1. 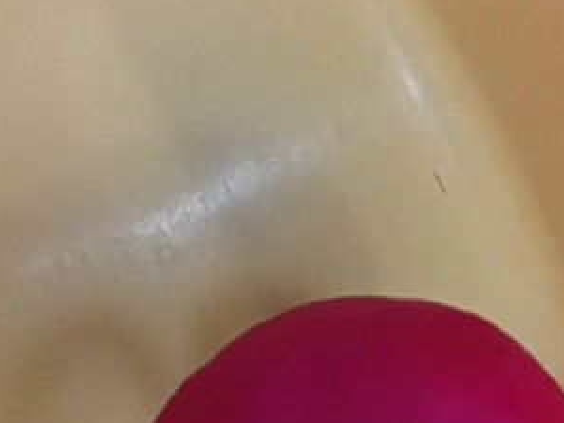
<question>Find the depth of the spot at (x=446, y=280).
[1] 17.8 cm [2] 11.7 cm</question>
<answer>[1] 17.8 cm</answer>
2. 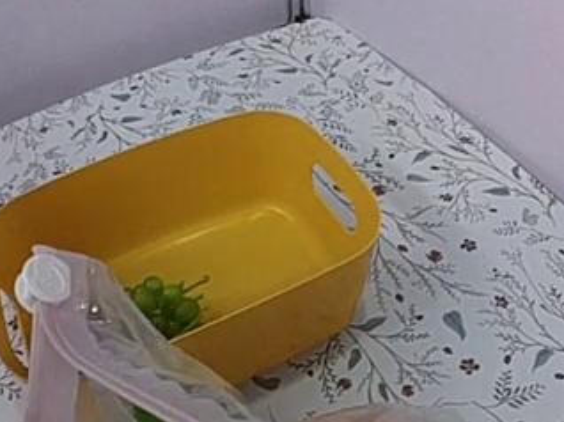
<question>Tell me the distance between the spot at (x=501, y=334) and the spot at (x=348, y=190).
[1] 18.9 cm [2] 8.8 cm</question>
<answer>[1] 18.9 cm</answer>
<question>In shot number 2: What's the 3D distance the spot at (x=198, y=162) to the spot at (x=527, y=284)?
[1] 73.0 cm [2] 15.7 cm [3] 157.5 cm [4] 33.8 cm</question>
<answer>[4] 33.8 cm</answer>
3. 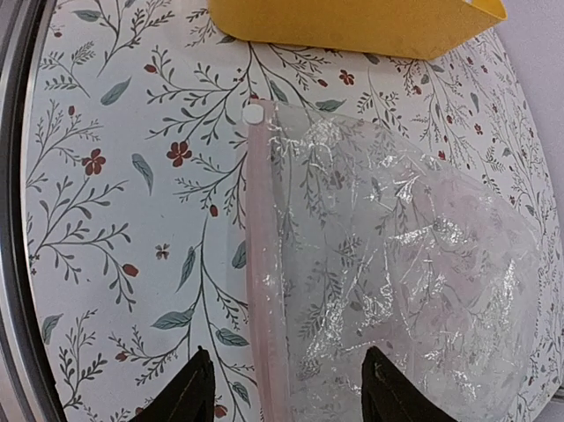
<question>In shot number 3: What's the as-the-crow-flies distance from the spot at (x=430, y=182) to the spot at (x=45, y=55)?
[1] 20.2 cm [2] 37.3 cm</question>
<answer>[2] 37.3 cm</answer>
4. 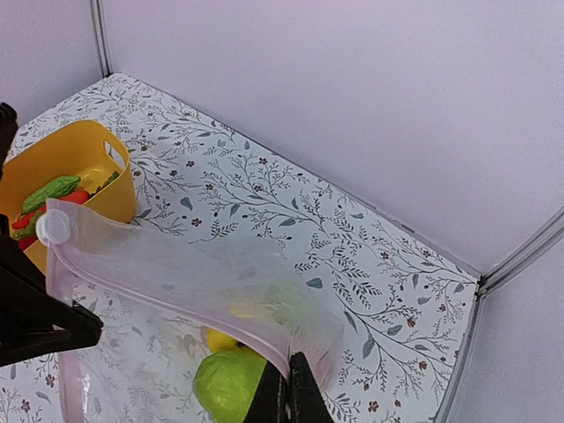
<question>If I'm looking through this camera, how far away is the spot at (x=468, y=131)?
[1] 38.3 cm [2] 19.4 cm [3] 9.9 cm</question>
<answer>[1] 38.3 cm</answer>
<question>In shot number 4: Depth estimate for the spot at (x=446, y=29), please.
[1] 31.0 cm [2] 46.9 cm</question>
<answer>[1] 31.0 cm</answer>
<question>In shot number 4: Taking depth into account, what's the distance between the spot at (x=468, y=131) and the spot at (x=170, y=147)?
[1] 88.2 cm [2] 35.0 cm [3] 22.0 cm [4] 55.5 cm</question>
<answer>[4] 55.5 cm</answer>
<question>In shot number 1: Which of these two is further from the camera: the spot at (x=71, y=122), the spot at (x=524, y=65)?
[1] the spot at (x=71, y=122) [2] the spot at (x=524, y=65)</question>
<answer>[1] the spot at (x=71, y=122)</answer>
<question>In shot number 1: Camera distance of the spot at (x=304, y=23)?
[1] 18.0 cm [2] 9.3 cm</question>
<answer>[1] 18.0 cm</answer>
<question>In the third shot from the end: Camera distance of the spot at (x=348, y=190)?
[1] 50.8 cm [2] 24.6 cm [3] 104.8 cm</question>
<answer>[1] 50.8 cm</answer>
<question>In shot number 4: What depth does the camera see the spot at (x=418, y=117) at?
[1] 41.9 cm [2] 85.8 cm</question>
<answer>[1] 41.9 cm</answer>
